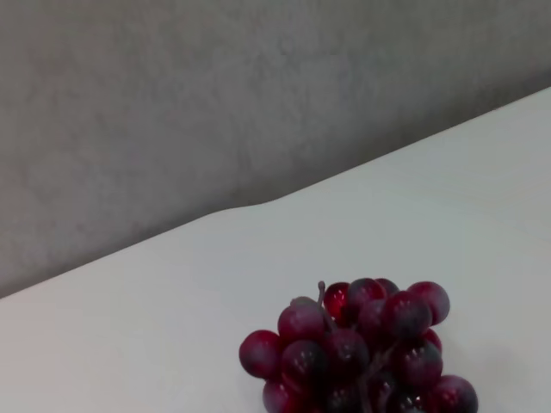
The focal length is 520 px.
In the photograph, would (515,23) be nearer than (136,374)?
No

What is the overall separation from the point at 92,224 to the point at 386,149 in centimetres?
26.8

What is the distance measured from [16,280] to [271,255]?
198 millimetres

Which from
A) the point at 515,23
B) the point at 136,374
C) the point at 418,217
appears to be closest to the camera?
the point at 136,374

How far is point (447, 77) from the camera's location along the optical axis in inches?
18.87

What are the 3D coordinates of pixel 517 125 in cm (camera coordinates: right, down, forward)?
(21.1, -7.1, 45.0)

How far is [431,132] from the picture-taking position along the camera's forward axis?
0.50 metres

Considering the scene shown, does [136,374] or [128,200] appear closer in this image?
[136,374]

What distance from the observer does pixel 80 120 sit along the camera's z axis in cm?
37.3

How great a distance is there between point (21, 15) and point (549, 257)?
0.36 metres

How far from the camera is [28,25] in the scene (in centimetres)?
34.0

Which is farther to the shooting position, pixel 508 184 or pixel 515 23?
pixel 515 23

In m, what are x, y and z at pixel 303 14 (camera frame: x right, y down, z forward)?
(0.026, -0.149, 0.404)

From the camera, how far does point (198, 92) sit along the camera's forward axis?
39.7 centimetres

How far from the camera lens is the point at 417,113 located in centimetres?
48.3

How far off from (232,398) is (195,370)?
0.03 m

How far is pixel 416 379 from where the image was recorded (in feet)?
0.69

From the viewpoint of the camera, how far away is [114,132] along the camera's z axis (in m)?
0.39

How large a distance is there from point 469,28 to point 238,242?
0.924ft

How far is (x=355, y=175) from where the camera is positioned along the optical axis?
1.413ft

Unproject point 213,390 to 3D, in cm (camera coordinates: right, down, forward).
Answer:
(-3.0, 9.7, 28.0)

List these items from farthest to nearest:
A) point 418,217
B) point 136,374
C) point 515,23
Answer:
point 515,23, point 418,217, point 136,374

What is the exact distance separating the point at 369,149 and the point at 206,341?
0.25m
